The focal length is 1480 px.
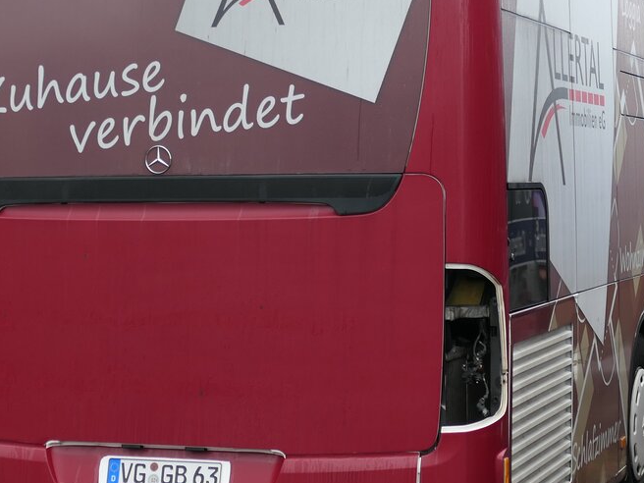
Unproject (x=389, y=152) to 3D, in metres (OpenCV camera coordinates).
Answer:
(0.26, -0.34, 5.61)

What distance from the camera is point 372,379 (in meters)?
5.66

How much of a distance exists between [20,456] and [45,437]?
0.43 ft

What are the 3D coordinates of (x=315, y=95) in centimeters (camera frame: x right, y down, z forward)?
(-2, -56, 570)

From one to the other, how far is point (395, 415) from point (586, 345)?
1.63 meters

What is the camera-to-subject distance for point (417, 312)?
5604 mm

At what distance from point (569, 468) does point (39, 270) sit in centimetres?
244

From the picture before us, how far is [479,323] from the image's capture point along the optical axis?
5656mm

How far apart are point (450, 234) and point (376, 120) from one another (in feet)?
1.70

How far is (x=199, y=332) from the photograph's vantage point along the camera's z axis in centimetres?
586

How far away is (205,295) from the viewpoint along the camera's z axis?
19.2ft

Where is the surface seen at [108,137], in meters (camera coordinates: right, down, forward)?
(-0.86, -0.42, 5.94)

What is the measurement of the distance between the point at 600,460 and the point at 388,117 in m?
2.46

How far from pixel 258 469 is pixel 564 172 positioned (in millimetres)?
1937

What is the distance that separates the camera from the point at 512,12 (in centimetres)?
590

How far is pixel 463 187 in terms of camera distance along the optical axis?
5.54 m

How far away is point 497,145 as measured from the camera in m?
5.64

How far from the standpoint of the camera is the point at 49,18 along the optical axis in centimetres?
603
